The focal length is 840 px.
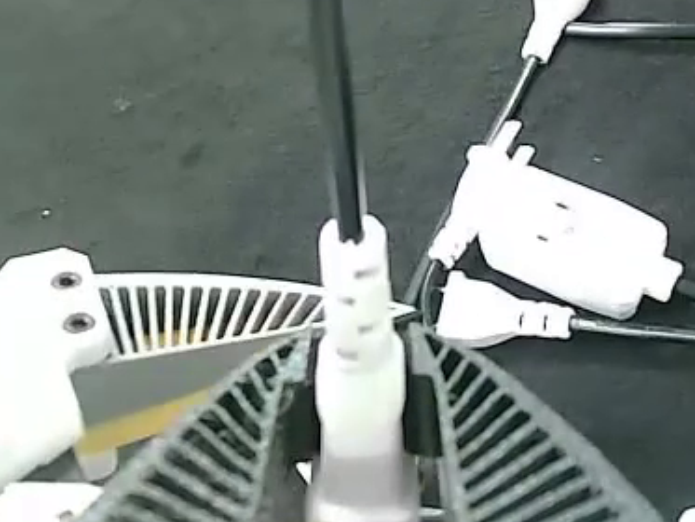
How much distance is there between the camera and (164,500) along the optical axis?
97 mm

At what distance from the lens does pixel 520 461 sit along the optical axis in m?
0.098

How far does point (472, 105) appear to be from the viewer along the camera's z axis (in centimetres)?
29.5

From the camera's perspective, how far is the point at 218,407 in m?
0.112

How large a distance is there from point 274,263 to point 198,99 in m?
0.092

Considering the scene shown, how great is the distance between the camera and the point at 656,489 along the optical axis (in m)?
0.211

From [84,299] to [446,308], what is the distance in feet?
0.393

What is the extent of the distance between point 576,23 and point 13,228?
0.758 feet

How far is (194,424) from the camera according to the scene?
0.108 m

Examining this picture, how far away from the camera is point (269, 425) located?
0.361 ft

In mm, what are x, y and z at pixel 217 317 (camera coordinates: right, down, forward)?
(-26, 11, 173)

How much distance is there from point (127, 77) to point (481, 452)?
30.7 cm

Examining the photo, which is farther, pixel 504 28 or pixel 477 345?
pixel 504 28

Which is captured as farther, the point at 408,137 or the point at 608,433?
the point at 408,137

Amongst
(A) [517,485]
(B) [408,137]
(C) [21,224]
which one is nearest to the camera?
(A) [517,485]

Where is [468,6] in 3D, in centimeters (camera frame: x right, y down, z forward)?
(4.6, -9.8, 31.9)

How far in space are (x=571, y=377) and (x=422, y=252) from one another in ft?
0.217

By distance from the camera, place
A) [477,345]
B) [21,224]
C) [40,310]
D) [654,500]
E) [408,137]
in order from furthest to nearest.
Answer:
[21,224], [408,137], [477,345], [654,500], [40,310]

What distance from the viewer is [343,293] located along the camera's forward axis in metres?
0.109

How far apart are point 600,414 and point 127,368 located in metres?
0.129

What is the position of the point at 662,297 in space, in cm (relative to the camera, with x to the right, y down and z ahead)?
(8.9, 1.0, 23.0)

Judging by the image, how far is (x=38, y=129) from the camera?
37.7 cm
